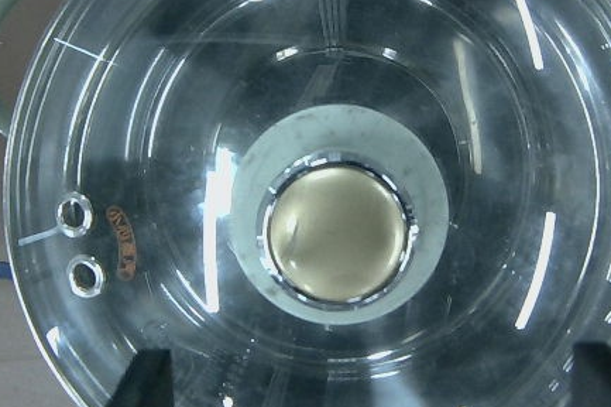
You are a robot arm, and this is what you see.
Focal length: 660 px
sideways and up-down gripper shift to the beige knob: left: 0.7 centimeters, then up: 2.6 centimeters
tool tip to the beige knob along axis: 2.1 centimeters
